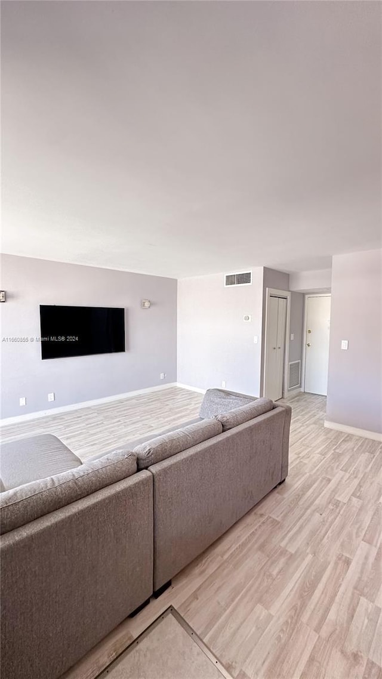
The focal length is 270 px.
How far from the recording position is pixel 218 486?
173 centimetres

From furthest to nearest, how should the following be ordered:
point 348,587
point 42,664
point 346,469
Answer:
point 346,469, point 348,587, point 42,664

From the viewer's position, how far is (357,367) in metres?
3.56

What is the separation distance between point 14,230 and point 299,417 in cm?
448

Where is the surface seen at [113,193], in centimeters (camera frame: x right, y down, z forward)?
(-56, -106, 196)

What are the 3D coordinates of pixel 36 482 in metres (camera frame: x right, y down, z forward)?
(-0.66, 0.61, 1.15)

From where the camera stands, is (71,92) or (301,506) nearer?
(71,92)

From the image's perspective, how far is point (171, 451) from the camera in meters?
1.54

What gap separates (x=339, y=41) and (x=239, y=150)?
619 millimetres

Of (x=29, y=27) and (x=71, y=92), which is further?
(x=71, y=92)

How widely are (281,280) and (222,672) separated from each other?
15.6 ft

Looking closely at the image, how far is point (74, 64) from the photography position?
980 mm

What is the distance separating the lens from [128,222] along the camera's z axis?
99.0 inches

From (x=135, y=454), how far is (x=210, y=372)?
4053 millimetres

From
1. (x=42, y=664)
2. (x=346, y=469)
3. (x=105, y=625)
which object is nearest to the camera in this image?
(x=42, y=664)

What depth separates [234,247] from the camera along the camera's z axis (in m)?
3.32

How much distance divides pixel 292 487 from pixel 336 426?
1733mm

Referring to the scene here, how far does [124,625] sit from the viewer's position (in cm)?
135

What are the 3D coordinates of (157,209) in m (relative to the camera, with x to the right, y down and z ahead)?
(-0.27, -1.07, 2.21)

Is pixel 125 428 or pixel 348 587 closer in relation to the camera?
pixel 348 587

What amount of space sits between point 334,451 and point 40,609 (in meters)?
3.10

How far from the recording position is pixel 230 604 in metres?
1.45

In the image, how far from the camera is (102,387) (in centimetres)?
484
